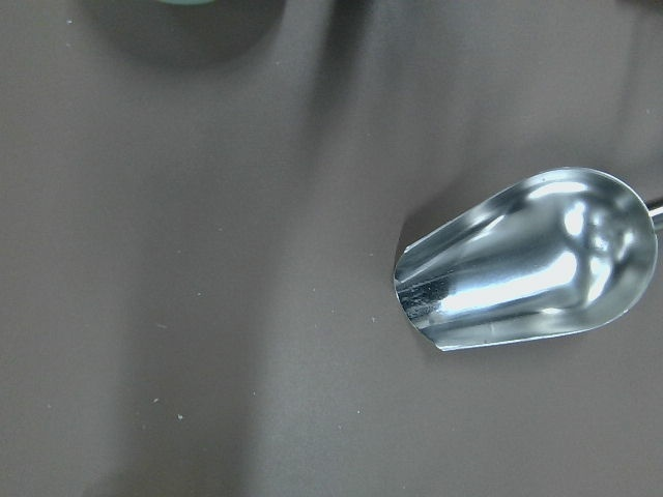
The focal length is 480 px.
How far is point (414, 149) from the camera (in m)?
0.306
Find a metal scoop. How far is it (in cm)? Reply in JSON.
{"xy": [551, 258], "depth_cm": 29.0}
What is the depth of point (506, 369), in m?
0.319
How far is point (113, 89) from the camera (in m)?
0.299
